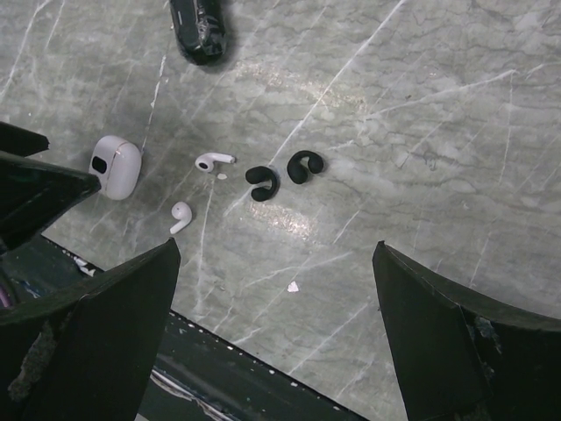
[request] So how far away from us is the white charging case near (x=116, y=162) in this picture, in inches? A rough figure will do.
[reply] 11 inches.
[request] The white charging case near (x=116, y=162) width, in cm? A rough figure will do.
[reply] 4 centimetres.
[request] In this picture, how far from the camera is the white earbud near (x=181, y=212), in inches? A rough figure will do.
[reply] 11 inches.
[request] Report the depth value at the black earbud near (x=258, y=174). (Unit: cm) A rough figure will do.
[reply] 26 centimetres.
